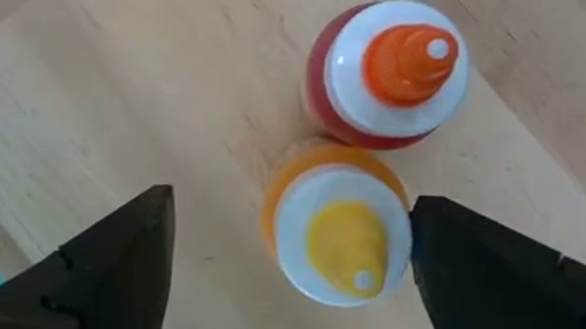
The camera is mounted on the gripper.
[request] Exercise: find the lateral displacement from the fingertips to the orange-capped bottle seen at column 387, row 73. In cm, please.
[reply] 1.5 cm right
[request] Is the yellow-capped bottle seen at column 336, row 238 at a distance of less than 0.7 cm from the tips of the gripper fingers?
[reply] no
